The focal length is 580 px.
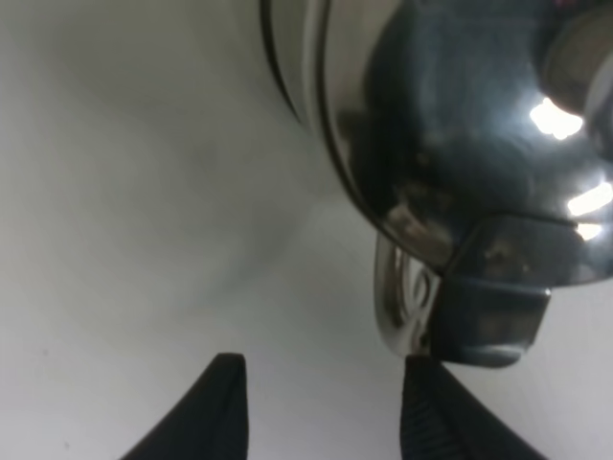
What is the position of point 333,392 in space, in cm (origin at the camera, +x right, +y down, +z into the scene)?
(1.1, 6.1, 21.7)

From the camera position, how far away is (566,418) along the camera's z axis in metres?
0.223

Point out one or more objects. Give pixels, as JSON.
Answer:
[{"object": "handle", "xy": [402, 302]}]

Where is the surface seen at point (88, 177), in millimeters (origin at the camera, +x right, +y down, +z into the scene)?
(-65, -15, 177)

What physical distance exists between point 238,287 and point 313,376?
4.6 centimetres

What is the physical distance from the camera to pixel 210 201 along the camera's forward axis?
182 millimetres

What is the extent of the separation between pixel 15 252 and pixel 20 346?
3.8 centimetres

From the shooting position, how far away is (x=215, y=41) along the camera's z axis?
162 mm

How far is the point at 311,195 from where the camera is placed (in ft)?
0.597

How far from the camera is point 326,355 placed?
210mm

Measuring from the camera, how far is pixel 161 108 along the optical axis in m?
0.169

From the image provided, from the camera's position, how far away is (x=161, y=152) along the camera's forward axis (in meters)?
0.175

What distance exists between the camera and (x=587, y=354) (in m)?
0.211

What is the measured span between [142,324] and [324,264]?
6.6 centimetres

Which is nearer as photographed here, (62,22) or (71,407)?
(62,22)

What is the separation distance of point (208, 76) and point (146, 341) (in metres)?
0.096
